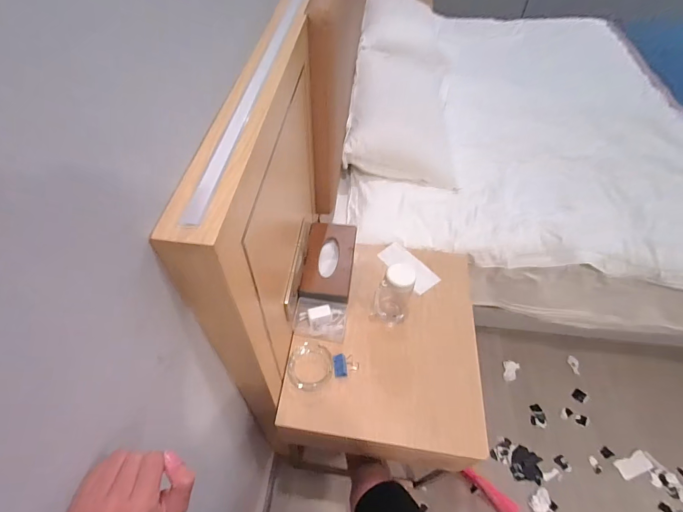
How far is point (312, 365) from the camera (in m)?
0.814
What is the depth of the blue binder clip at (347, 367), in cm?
82.3
